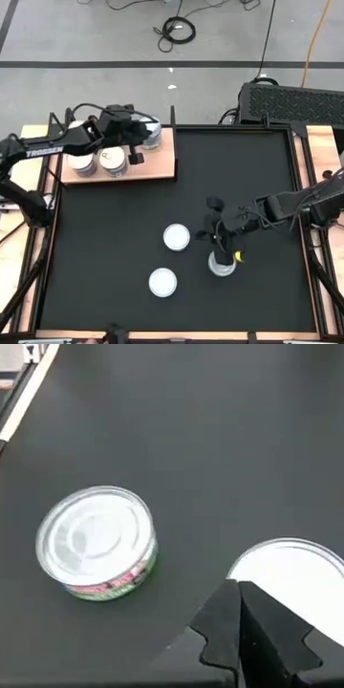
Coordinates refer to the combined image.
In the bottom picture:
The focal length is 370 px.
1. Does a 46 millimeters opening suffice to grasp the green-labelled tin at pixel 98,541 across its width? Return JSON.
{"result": false}
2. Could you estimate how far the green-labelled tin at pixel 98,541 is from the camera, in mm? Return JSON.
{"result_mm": 266}
